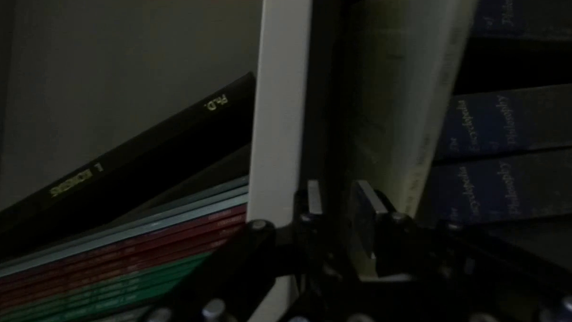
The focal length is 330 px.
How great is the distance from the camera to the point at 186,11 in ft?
1.51

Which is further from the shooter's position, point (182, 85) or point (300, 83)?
point (182, 85)

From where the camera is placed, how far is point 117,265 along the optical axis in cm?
27.9

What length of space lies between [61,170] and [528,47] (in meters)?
0.54

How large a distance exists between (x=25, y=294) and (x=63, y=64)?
1.072 feet

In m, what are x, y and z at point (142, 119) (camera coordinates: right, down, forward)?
(-0.202, -0.059, 0.452)

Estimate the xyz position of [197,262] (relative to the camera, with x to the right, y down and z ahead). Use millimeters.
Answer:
(-79, 91, 287)

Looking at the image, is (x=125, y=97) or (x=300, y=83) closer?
(x=300, y=83)

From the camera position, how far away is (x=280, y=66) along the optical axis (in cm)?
16.1

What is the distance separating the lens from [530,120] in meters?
0.24

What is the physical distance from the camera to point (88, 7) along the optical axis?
45.9 cm

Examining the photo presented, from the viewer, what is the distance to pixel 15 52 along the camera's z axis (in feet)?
1.50

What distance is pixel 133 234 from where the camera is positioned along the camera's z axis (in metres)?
0.27

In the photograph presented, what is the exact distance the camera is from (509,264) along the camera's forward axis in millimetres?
98

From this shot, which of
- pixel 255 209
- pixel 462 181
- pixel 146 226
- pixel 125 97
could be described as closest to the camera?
pixel 255 209

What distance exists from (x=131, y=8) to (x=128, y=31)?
0.111ft

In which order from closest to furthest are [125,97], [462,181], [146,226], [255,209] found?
[255,209], [462,181], [146,226], [125,97]

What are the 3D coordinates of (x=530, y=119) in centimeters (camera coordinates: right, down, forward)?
(17.2, -2.9, 23.7)

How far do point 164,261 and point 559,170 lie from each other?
313 mm

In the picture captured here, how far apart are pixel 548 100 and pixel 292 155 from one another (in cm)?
20.4

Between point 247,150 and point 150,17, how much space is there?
23.6cm

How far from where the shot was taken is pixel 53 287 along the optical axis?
0.28 metres

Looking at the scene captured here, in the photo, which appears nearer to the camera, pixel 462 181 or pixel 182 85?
pixel 462 181
